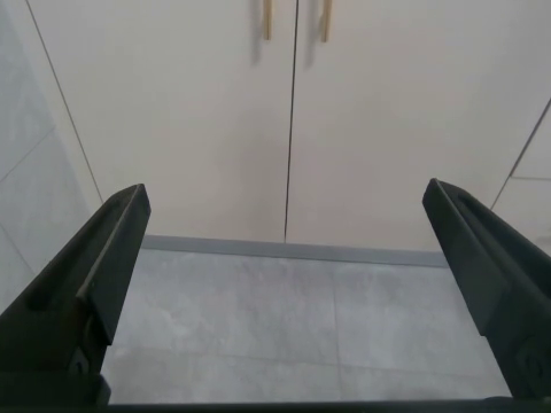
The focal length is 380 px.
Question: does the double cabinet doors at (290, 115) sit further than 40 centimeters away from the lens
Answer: Yes.

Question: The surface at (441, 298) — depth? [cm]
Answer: Approximately 90.7 centimeters.

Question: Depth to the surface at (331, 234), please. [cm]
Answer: Approximately 86.5 centimeters.

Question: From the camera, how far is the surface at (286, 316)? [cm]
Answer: Approximately 86.3 centimeters.

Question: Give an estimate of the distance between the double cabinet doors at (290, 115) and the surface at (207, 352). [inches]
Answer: Approximately 20.8 inches.

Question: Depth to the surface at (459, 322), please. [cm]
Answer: Approximately 86.1 centimeters.

